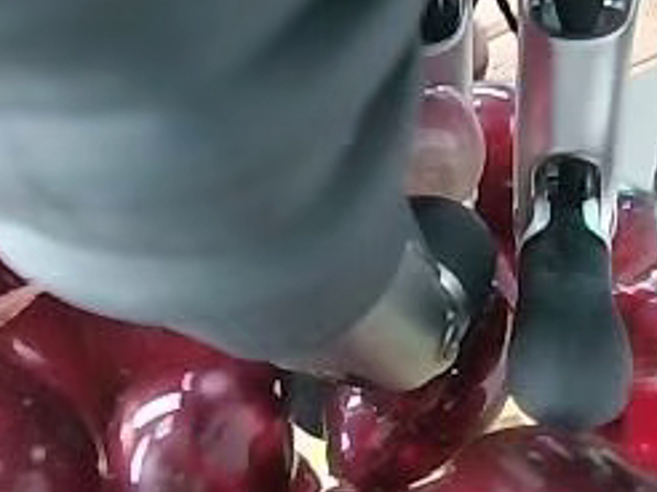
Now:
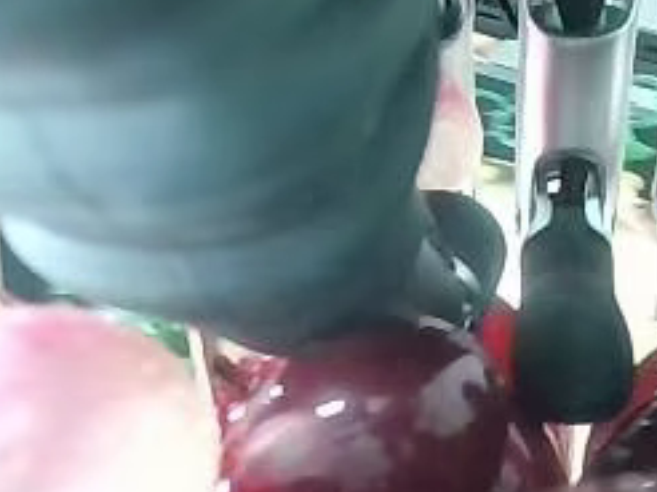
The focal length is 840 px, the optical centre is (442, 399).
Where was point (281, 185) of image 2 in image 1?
on the gripper
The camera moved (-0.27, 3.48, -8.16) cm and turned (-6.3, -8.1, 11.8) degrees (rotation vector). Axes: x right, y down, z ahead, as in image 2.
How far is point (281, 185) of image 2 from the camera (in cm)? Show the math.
Same point in image 1: it moves with the camera, so can't triangulate
Estimated depth ~ 6.6 cm
